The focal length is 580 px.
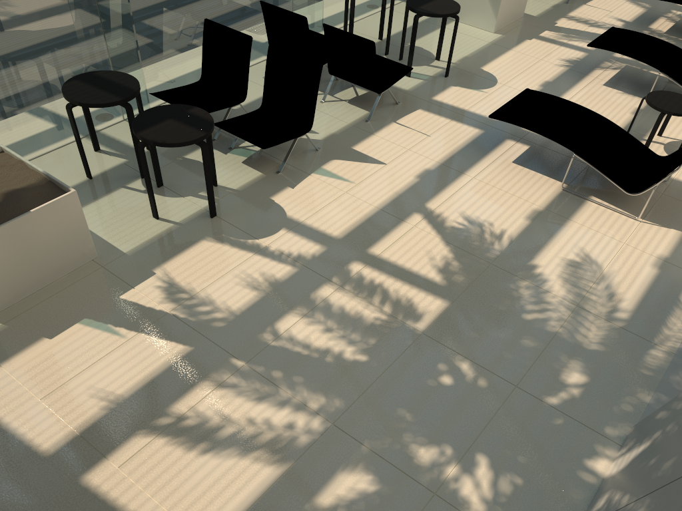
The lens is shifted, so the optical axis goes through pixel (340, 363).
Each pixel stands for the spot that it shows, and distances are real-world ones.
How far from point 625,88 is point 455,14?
2.55 meters

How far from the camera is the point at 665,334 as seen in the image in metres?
4.71

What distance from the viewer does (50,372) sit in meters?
4.10

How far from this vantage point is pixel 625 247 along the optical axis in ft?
17.9

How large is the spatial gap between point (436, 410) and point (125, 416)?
212cm

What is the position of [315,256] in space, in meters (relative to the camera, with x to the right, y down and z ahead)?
(-0.23, -0.94, 5.10)

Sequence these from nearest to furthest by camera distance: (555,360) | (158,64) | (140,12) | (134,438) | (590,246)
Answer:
(134,438) → (555,360) → (590,246) → (140,12) → (158,64)

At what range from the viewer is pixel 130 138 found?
20.4 ft

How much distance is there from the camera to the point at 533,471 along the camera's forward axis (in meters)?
3.79

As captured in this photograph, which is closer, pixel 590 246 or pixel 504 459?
pixel 504 459

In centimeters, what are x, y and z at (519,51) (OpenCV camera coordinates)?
(257, -450, 837)

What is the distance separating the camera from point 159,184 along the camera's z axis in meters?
5.63

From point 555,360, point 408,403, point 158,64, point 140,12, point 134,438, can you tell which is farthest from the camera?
point 158,64

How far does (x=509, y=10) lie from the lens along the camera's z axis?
28.9 feet

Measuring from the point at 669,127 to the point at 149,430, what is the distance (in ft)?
23.1

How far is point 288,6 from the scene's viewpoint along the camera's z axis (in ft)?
24.7

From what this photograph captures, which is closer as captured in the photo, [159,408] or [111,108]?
[159,408]

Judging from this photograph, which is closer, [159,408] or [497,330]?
[159,408]

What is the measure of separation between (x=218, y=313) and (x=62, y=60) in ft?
10.5

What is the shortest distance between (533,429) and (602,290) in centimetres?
175

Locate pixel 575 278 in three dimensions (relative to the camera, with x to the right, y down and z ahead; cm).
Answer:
(206, -75, 511)

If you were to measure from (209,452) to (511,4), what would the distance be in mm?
8513

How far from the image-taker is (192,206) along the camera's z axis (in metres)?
5.48
